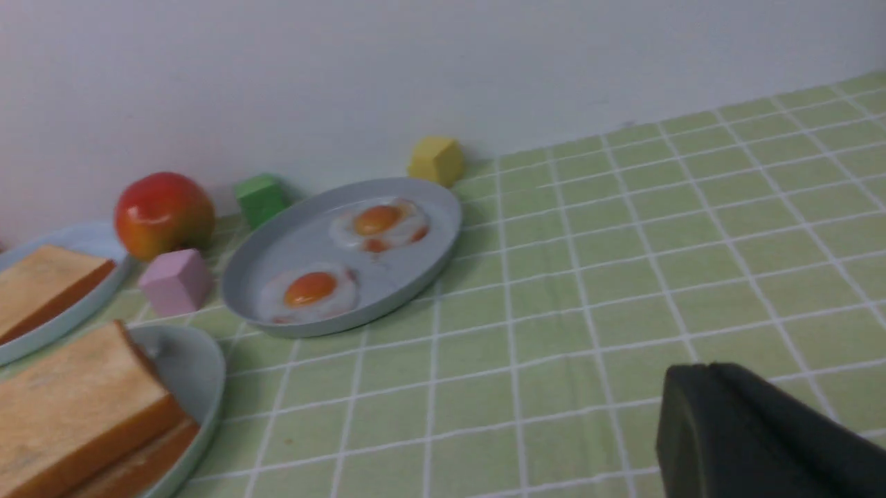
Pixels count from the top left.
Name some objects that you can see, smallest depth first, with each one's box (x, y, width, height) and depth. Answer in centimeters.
1. bread slice: [64, 418, 135, 80], 33.5 cm
2. bread slice: [0, 321, 188, 177], 35.1 cm
3. gray plate: [129, 325, 97, 173], 42.4 cm
4. fried egg: [258, 262, 100, 62], 45.1 cm
5. pink cube: [138, 249, 75, 67], 47.0 cm
6. fried egg: [329, 197, 100, 56], 50.7 cm
7. red apple: [114, 172, 101, 89], 50.9 cm
8. gray plate: [222, 178, 240, 160], 53.1 cm
9. yellow cube: [408, 136, 56, 52], 53.7 cm
10. bread slice: [0, 245, 115, 100], 54.3 cm
11. green cube: [235, 174, 56, 56], 56.3 cm
12. gray plate: [0, 222, 134, 144], 60.9 cm

